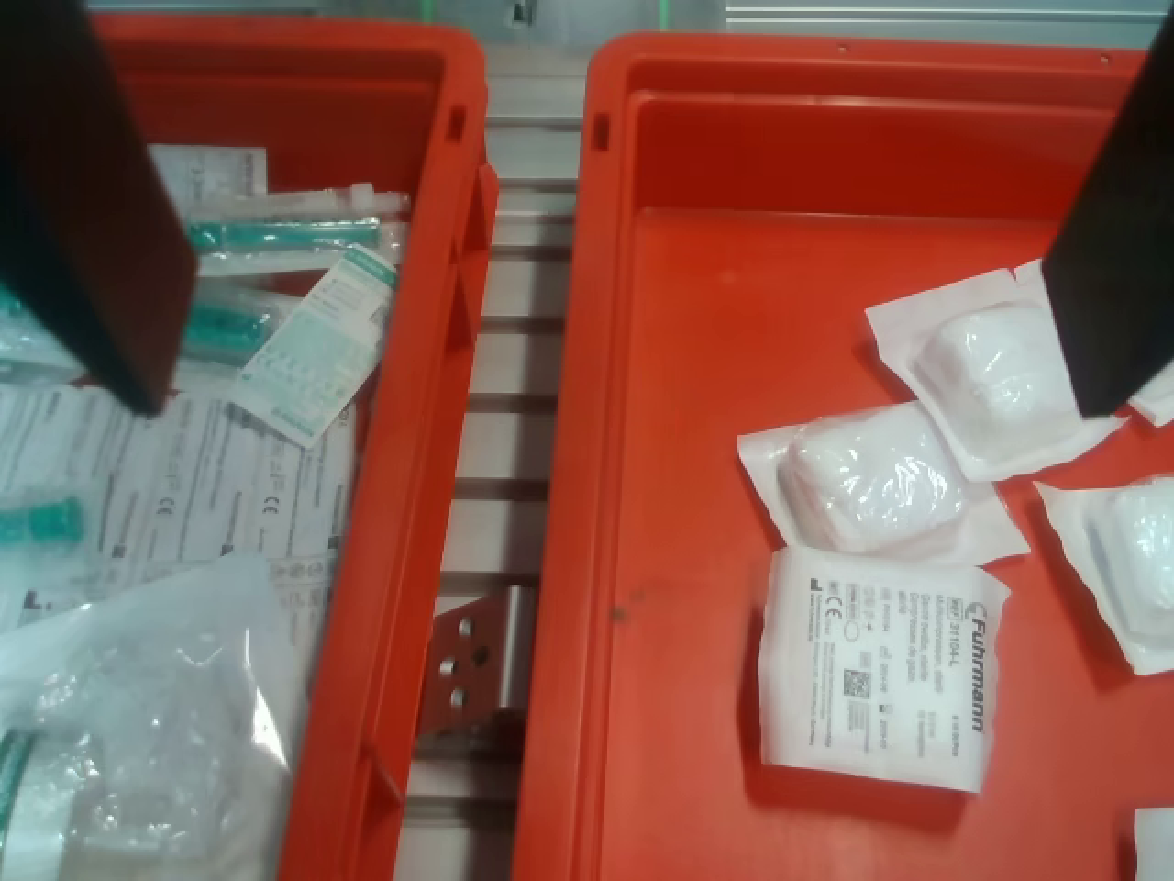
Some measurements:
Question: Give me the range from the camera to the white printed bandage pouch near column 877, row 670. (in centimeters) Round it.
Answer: 35 centimetres

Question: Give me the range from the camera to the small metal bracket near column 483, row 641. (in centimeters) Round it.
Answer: 36 centimetres

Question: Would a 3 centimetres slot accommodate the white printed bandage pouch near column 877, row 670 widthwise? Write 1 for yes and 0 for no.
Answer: 0

